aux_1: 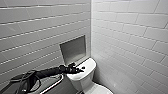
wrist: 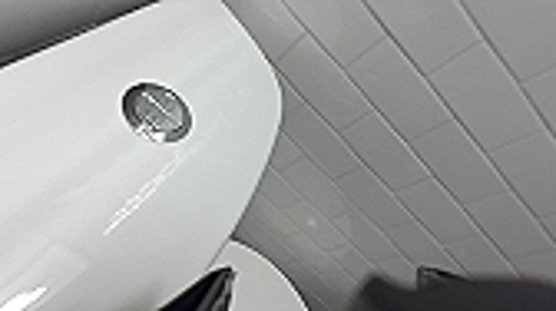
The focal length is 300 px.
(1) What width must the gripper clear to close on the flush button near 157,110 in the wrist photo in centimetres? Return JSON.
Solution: {"estimate_cm": 6}
